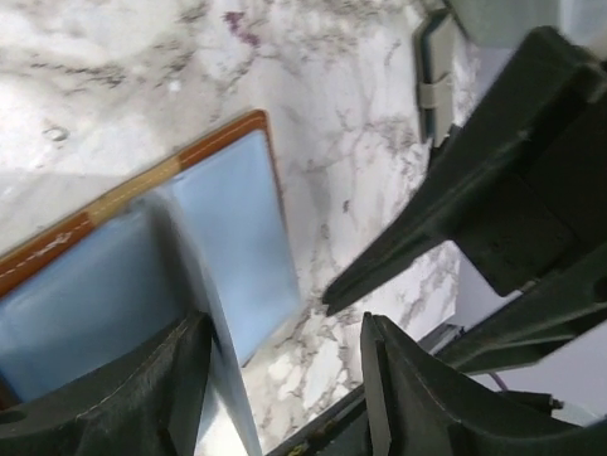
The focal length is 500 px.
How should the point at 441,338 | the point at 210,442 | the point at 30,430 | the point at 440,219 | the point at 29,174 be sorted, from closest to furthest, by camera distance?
1. the point at 30,430
2. the point at 29,174
3. the point at 440,219
4. the point at 210,442
5. the point at 441,338

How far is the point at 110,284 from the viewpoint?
14.7 cm

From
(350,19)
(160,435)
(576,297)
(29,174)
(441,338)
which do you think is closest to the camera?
(160,435)

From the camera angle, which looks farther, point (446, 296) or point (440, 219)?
point (446, 296)

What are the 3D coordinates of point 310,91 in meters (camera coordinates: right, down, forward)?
(0.004, -0.073, 0.273)

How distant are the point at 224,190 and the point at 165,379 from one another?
10.5cm

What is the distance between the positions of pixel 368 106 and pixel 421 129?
0.139 m

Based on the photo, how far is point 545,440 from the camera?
3.9 centimetres

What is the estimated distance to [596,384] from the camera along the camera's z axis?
680mm

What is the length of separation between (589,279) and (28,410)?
6.33 inches

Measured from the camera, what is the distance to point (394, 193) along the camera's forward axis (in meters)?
0.420

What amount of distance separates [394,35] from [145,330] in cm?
31.4

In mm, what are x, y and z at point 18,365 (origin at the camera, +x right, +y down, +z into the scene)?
(-72, 35, 121)

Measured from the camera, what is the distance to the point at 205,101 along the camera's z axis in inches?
7.75

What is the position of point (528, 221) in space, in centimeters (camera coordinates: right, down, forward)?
(9.1, -0.3, 20.0)

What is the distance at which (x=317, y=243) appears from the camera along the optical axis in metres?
0.297

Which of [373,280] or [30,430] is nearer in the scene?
[30,430]

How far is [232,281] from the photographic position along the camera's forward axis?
0.205 m

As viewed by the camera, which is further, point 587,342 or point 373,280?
point 587,342

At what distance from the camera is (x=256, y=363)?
0.245 meters

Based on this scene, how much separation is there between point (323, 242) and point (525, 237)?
13.0 centimetres

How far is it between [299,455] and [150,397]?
0.255m

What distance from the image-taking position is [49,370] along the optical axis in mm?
129
